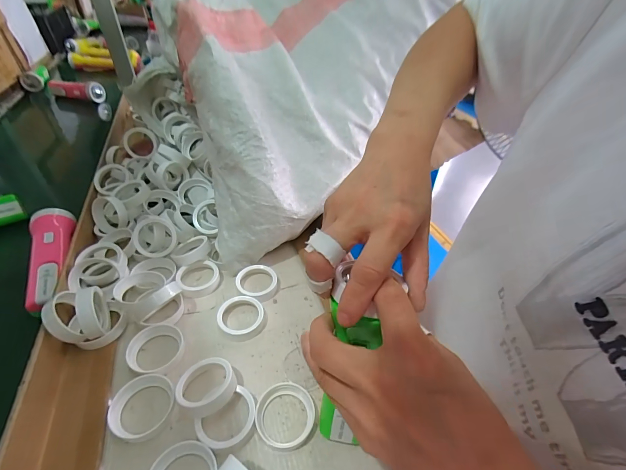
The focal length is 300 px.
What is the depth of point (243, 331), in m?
0.345
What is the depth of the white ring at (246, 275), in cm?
39.6
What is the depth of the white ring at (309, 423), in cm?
28.2
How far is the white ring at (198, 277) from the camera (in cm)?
39.4
